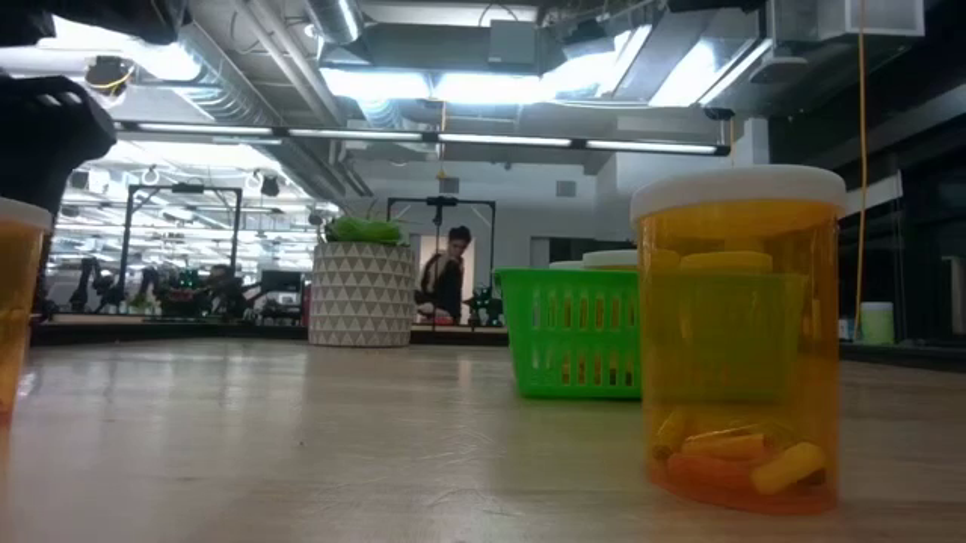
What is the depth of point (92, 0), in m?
0.181
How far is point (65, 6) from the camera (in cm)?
18.5
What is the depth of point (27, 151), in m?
0.201
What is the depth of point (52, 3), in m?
0.184
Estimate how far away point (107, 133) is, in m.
0.235
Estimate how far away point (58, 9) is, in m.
0.187
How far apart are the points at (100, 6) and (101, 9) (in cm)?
0.2
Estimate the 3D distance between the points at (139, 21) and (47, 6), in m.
0.031
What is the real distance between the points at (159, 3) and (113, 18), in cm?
2.7
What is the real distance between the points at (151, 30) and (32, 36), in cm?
4.3
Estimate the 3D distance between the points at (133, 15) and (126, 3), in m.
0.007
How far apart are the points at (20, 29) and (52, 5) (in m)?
0.015
